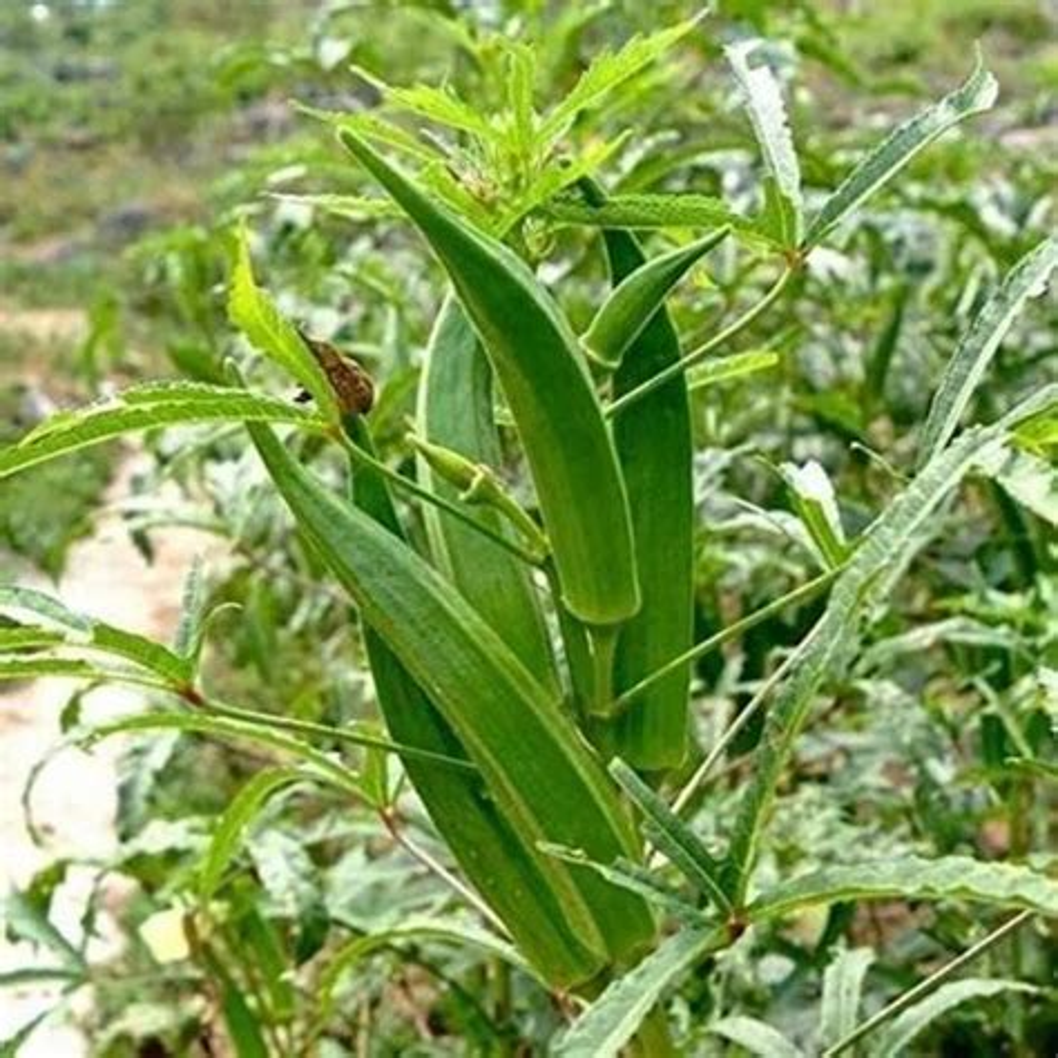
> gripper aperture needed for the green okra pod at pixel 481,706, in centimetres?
2.3 cm.
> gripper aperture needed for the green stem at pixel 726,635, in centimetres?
0.4 cm.
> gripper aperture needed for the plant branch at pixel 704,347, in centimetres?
0.3 cm.
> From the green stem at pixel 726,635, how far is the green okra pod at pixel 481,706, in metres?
0.066 m.
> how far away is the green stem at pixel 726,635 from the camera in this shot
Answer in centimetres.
79.9 cm.
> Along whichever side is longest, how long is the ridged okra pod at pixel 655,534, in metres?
0.151 m.
